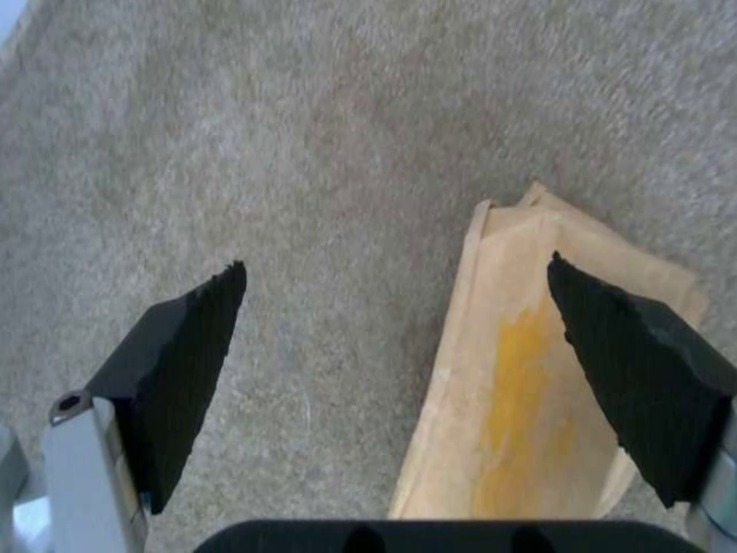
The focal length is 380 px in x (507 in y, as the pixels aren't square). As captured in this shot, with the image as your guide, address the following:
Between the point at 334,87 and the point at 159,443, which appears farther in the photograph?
the point at 334,87

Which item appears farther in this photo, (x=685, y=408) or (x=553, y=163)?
(x=553, y=163)

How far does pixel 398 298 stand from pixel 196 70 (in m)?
0.184

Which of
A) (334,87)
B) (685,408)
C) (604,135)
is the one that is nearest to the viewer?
(685,408)

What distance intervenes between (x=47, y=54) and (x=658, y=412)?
40.8 cm

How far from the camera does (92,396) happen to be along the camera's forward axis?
0.073m

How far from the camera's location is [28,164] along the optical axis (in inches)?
11.98

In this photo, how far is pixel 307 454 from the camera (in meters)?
0.251

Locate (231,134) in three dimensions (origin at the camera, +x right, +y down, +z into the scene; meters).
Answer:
(-0.093, -0.073, 0.254)

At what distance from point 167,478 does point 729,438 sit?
0.112 metres

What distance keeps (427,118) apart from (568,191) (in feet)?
0.272

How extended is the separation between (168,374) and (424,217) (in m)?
0.165

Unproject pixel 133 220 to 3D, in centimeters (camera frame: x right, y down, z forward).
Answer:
(-17.6, -3.2, 28.0)

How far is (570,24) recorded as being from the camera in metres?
0.195

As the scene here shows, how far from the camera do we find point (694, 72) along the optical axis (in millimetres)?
182

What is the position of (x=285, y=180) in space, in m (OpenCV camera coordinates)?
(-0.054, -0.047, 0.246)

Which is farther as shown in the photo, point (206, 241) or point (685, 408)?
point (206, 241)

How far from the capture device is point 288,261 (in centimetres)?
24.8

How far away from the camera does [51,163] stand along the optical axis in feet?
0.979

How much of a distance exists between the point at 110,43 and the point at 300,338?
219 millimetres

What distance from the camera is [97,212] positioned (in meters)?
0.289

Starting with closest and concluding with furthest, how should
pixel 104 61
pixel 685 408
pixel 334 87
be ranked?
pixel 685 408 < pixel 334 87 < pixel 104 61

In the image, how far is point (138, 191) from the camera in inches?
10.94
